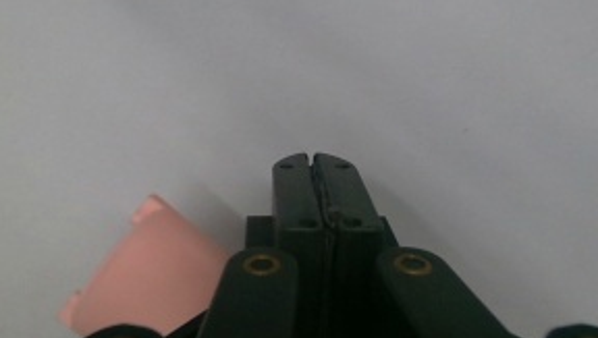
Q1. Please estimate how far pixel (173,164) lies from pixel (524,247).
(A) 2.2 inches (B) 3.8 inches
A1. (B) 3.8 inches

Q2. Calculate the distance from pixel (538,156) to pixel (28,63).
(A) 9.0 inches (B) 5.8 inches
A2. (B) 5.8 inches

Q3. For this image, determine the depth of pixel (538,156).
(A) 5.1 inches (B) 3.0 inches
A3. (A) 5.1 inches

Q4. In the actual world, pixel (422,100) is how far from pixel (320,15)?
(A) 2.7 inches (B) 1.5 inches
A4. (B) 1.5 inches

Q5. depth from camera for pixel (422,100)
(A) 2.6 inches (B) 1.3 inches (C) 5.2 inches (D) 0.7 inches
A5. (C) 5.2 inches

Q6. Work out how far pixel (28,63) is from the camera's viewpoint.
(A) 2.8 inches (B) 4.9 inches (C) 14.4 inches (D) 8.4 inches
A6. (B) 4.9 inches

Q7. Distance of pixel (486,69) from the lens?
(A) 3.7 inches (B) 5.3 inches (C) 7.7 inches (D) 2.5 inches
A7. (B) 5.3 inches

